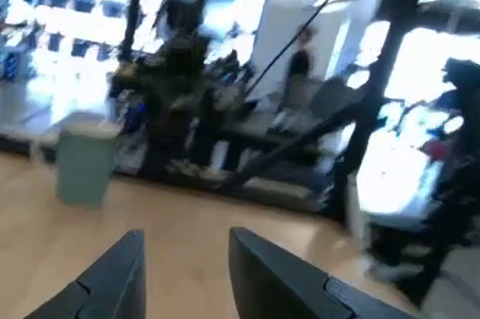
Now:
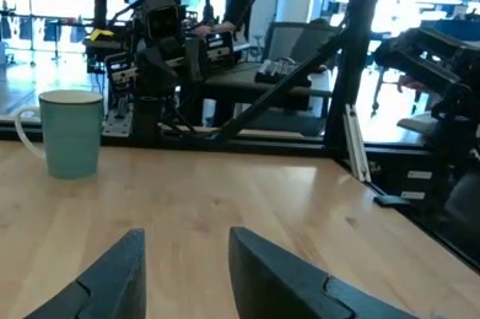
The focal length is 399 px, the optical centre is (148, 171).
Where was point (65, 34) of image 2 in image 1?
[92, 52]
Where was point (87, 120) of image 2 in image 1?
[102, 152]
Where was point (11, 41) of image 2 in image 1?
[37, 52]
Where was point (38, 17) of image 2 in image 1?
[66, 36]
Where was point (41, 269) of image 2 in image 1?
[37, 293]
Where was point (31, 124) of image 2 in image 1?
[46, 145]
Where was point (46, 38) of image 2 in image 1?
[72, 53]
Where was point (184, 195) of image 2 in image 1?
[184, 238]
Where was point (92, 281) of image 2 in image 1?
on the gripper
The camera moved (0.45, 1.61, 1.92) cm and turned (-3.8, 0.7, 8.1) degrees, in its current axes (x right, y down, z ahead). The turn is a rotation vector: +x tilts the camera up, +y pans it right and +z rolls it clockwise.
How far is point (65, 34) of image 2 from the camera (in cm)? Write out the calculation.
Match in image 1: (92, 52)
Lens distortion: small
Corrected for the turn = (92, 52) rotated by (3.8, -0.7, -8.1) degrees = (67, 32)
Shift in x = 67 − 65 = 2 px, too small to triangulate
Depth ≈ 425.9 cm
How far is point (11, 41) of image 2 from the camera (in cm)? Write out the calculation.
Match in image 1: (37, 52)
Lens distortion: small
Corrected for the turn = (37, 52) rotated by (3.8, -0.7, -8.1) degrees = (11, 40)
Shift in y = 40 − 41 = -1 px, too small to triangulate
Depth ≈ 438.5 cm
